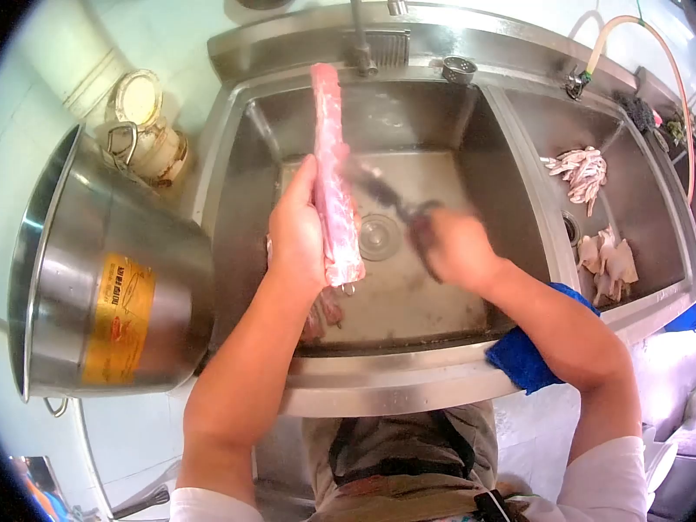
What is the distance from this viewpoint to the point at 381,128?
58.9 cm

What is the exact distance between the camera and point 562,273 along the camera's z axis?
29.9 cm

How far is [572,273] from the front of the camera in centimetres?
29.7

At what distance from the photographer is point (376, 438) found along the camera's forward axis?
41.4 centimetres

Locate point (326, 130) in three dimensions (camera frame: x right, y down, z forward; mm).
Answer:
(-21, -121, 228)

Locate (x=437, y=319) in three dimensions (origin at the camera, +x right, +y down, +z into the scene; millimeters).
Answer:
(188, 125, 534)

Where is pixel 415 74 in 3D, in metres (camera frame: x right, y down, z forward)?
(0.134, -0.386, 0.446)

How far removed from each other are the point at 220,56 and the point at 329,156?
1.683ft

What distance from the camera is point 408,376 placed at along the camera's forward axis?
0.433m

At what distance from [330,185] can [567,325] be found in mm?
291

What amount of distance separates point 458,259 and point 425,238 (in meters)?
0.045

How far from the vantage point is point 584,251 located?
1.714 feet

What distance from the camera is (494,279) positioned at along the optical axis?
0.901 feet

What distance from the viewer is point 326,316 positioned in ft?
1.839

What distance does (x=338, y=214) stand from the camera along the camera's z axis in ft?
0.769
